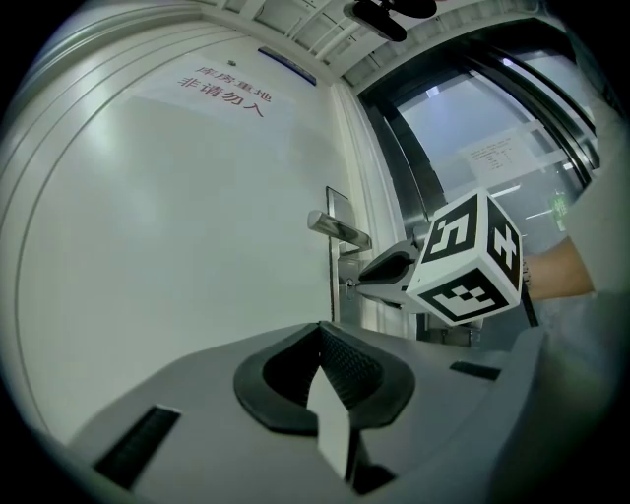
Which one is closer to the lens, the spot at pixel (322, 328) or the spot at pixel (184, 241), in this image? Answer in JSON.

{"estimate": "spot at pixel (322, 328)"}

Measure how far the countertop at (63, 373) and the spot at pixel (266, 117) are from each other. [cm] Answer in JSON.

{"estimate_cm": null}

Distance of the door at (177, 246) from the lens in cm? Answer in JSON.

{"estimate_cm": 11.4}

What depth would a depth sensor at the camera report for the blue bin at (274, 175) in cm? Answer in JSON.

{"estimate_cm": null}

